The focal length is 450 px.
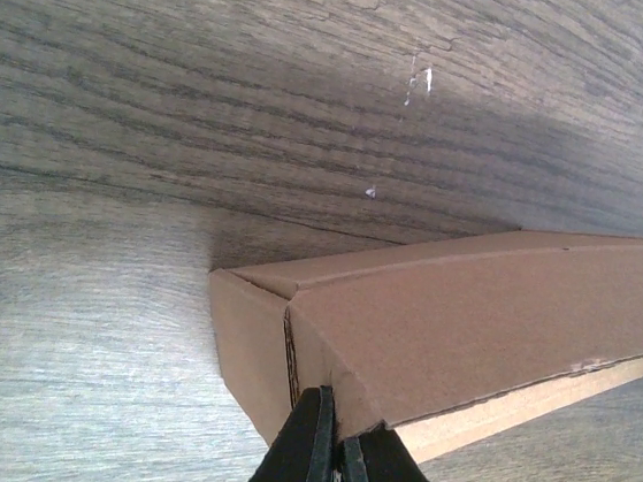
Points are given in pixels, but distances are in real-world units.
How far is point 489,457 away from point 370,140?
0.682 feet

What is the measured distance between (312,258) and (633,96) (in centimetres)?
24.7

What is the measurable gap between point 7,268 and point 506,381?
0.543ft

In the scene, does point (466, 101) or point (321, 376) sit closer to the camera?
point (321, 376)

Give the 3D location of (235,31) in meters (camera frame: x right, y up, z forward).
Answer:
(-0.035, 0.084, 0.183)

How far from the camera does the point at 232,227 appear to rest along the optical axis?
19.1 cm

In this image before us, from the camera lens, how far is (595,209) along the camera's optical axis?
0.939 feet

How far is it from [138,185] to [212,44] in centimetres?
6.3

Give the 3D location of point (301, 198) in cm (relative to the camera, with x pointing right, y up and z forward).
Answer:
(-0.9, 1.9, 20.3)

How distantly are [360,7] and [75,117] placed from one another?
5.07 inches

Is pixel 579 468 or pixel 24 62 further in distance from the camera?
pixel 579 468

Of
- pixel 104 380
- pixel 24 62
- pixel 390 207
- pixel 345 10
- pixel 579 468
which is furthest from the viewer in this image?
pixel 579 468

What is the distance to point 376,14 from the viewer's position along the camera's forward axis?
0.21 meters

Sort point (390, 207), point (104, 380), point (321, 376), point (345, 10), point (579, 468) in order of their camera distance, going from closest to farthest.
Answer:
point (321, 376)
point (104, 380)
point (345, 10)
point (390, 207)
point (579, 468)

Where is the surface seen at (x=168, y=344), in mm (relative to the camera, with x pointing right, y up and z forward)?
(-63, -43, 186)

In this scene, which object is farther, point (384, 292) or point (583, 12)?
point (583, 12)

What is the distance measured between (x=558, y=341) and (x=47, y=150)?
0.17m

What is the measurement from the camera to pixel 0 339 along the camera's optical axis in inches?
6.37

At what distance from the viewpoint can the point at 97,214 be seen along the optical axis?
17.0 centimetres

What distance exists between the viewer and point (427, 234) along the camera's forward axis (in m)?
0.23

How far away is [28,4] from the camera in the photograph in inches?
6.07

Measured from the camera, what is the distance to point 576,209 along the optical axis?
10.98 inches

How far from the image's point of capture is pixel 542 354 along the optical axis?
92mm
